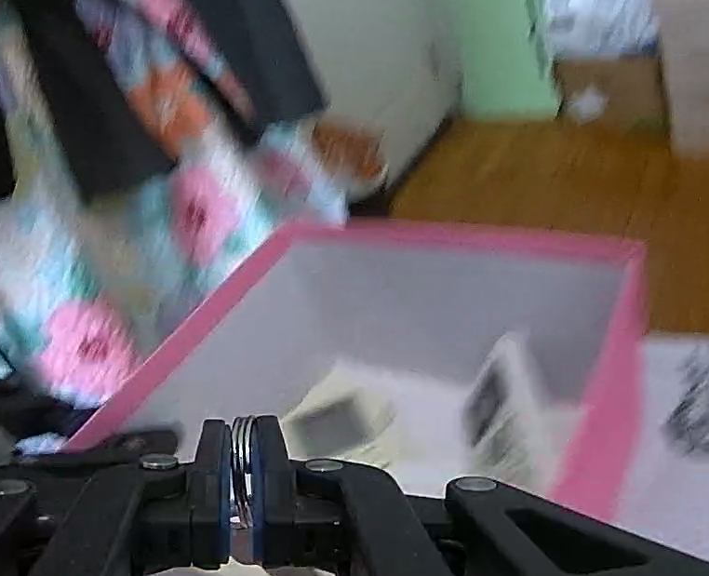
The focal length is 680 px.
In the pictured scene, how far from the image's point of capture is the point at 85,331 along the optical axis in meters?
0.918

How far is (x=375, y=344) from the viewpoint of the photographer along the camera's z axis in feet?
1.352

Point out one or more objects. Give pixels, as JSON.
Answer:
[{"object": "metal key ring", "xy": [242, 453]}]

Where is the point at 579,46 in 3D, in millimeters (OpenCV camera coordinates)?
(723, -737, 2001)

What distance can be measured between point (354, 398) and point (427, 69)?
86.21 inches

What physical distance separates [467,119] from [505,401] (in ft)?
7.594

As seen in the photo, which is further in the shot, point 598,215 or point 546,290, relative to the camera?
point 598,215

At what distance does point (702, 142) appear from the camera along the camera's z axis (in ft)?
6.039

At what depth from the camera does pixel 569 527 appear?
0.084 m

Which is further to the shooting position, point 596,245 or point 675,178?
point 675,178

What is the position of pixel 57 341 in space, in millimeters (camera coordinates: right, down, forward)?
(-413, 76, 905)

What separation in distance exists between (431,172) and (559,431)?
6.435 ft

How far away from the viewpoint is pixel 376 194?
1847 mm

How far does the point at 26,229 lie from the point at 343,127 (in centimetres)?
113.4

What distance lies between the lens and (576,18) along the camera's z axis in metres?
1.944

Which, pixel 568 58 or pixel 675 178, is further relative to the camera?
pixel 568 58

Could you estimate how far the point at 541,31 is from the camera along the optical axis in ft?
7.145

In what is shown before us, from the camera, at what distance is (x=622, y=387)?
0.285 m
